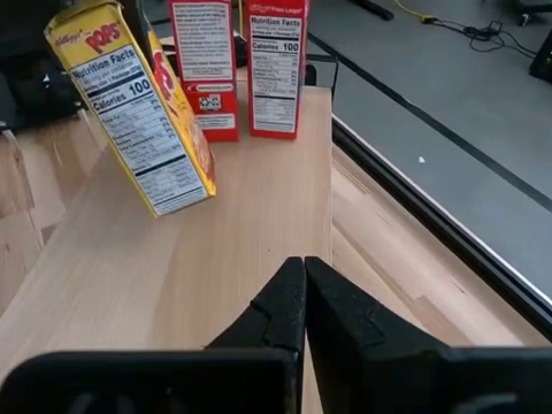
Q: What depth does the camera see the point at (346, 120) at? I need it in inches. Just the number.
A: 80
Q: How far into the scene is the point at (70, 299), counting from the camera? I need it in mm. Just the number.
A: 227
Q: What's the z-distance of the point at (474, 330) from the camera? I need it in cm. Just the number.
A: 37
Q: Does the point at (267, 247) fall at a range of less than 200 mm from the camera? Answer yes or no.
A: No
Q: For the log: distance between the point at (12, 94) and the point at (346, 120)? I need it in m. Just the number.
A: 1.70
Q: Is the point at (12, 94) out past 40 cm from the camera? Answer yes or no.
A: Yes
